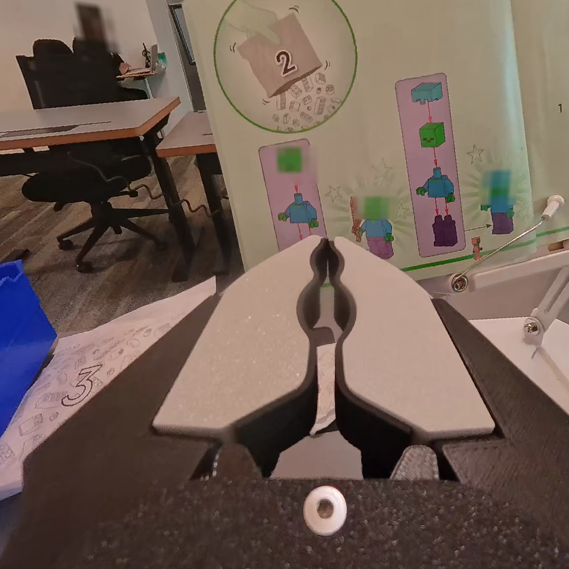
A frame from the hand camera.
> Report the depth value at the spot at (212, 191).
Its depth is about 72.6 inches.
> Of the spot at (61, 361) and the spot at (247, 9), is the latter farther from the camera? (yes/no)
No
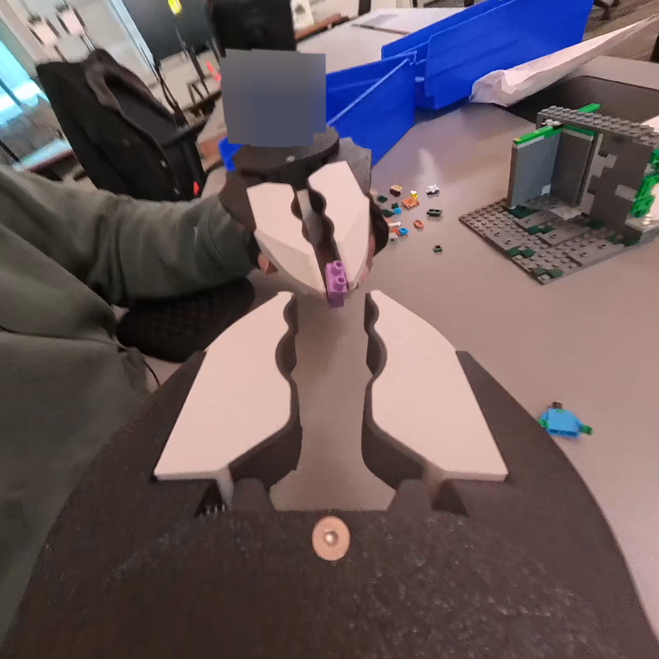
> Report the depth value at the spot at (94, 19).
Its depth is about 171.5 inches.
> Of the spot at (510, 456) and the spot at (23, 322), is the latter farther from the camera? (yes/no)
Yes
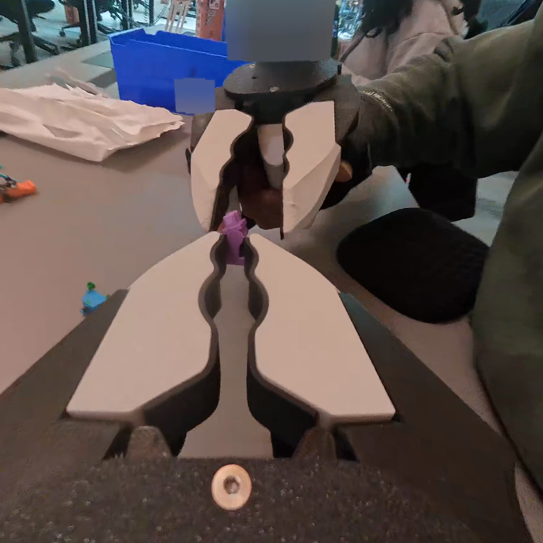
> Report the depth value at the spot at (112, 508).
Its depth is about 1.8 inches.
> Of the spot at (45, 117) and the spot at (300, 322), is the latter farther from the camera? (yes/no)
No
